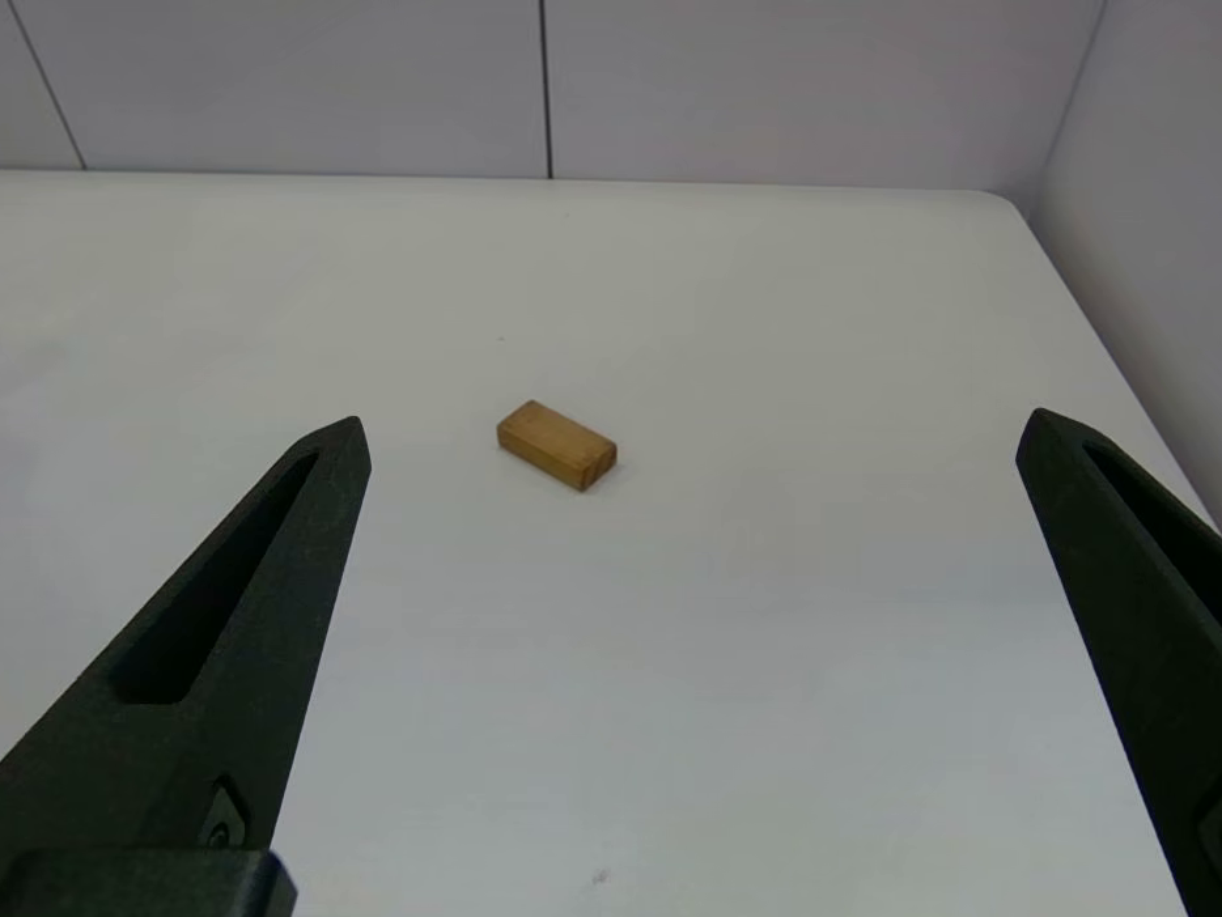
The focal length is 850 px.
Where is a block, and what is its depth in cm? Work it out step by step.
Location: (561, 446)
Edges: (506, 418), (606, 471)
Apparent span = √((606 − 506)² + (471 − 418)²) = 113 px
Physical span ≈ 6.1 cm
Depth = focal length × physical span ÷ apparent span = 850 × 6.1 ÷ 113 = 45.9 cm
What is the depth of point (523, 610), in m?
0.373
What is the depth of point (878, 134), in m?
0.642
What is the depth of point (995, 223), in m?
0.659
